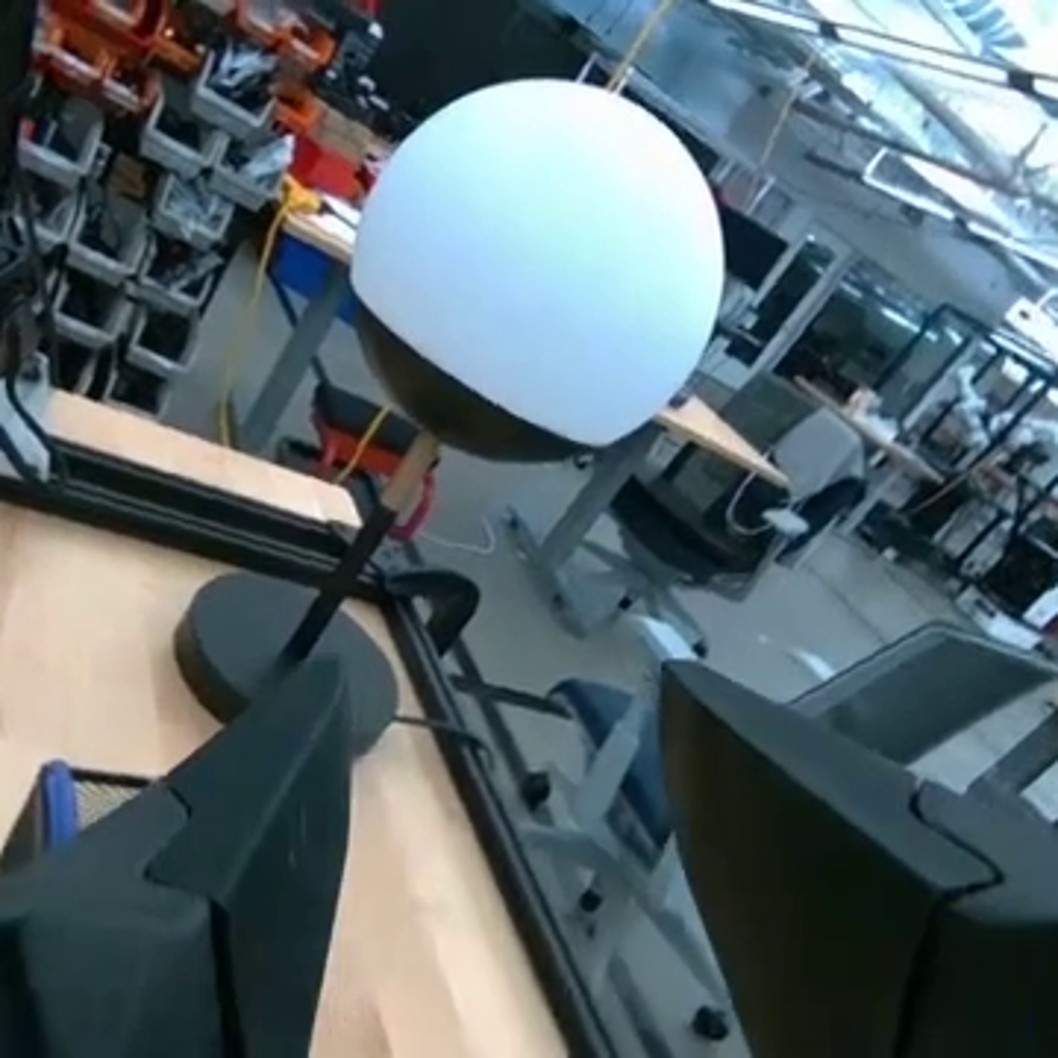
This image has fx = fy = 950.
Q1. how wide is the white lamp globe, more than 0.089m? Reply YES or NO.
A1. YES

